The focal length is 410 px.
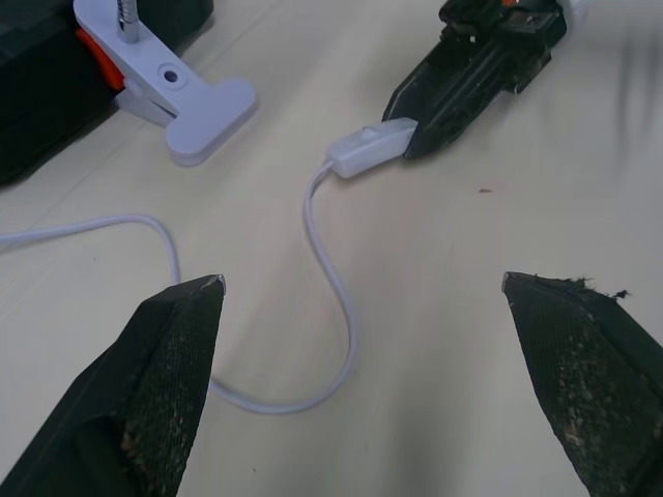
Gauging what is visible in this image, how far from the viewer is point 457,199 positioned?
228 mm

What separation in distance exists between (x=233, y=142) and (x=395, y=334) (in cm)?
16.9

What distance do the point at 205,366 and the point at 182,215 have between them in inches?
6.77

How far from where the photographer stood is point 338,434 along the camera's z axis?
0.168 m

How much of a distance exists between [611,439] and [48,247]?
275 mm

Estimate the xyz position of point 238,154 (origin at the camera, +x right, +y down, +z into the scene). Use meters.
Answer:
(-0.060, -0.063, 0.266)

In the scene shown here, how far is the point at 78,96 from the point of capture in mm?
271

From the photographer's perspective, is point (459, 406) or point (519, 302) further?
point (459, 406)

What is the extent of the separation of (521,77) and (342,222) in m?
0.122

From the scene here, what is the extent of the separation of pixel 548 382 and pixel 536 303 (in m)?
0.016

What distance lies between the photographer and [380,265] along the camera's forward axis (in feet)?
0.691

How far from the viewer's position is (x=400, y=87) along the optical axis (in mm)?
243

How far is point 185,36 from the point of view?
334 mm

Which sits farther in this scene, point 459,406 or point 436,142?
point 436,142

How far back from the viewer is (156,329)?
70 millimetres

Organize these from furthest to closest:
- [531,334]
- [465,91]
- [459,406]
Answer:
1. [465,91]
2. [459,406]
3. [531,334]

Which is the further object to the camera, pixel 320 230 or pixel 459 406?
pixel 320 230

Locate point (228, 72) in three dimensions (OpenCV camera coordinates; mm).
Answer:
(-80, -138, 316)

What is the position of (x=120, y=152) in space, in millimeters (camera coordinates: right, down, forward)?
(-144, -67, 278)

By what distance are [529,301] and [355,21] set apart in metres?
0.323

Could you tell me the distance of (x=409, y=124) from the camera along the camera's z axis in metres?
0.234

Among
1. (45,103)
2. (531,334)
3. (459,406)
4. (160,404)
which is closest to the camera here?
(160,404)

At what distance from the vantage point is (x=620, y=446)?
6.4 cm
